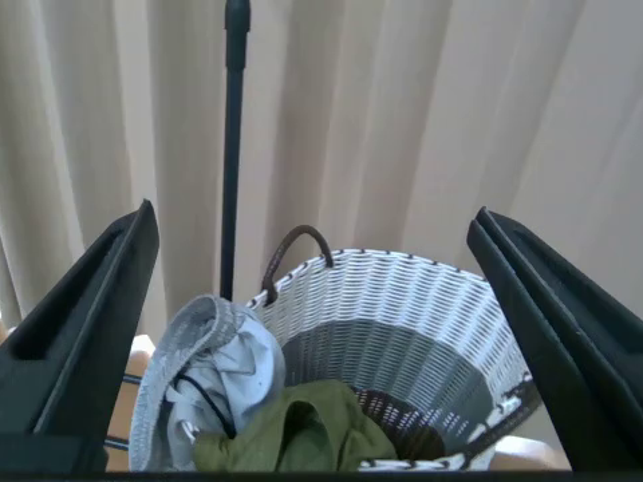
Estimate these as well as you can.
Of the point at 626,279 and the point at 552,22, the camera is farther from the point at 626,279.
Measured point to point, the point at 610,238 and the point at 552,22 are 36.8 centimetres apart.
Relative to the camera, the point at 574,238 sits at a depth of 81.5 centimetres.
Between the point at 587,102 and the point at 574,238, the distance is 23.8 centimetres.
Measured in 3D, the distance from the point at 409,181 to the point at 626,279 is 39.8 centimetres.
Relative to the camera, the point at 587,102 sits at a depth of 72.0 centimetres.
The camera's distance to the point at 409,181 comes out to 80.1 centimetres.
